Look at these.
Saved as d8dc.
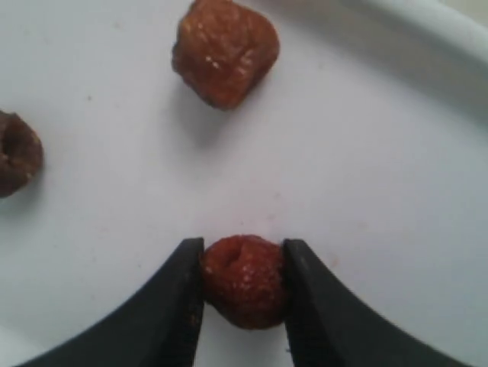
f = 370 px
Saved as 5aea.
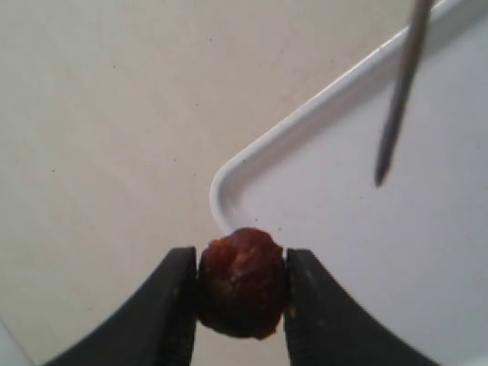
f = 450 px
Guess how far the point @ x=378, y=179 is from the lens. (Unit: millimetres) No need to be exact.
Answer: 262 mm.
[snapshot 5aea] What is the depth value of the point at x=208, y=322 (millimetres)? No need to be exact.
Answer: 115 mm.
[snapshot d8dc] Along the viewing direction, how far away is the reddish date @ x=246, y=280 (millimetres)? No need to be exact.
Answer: 98 mm.
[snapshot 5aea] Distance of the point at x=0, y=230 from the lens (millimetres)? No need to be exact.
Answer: 400 mm.
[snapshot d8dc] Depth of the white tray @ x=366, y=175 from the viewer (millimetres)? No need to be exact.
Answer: 110 mm.
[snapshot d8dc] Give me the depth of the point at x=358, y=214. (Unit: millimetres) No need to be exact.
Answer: 114 mm.
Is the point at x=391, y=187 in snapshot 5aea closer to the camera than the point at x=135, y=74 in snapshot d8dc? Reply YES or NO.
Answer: NO.
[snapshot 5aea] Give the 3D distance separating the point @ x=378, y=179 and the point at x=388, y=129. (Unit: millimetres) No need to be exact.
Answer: 30 mm.
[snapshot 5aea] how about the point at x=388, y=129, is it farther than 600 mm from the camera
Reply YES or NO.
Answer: NO.
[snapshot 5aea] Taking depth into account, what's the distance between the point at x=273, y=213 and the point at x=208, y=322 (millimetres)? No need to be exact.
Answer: 180 mm.
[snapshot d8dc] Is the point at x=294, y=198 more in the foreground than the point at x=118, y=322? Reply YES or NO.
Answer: NO.
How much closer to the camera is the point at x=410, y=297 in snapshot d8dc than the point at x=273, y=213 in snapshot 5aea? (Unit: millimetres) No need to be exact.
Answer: 170 mm.
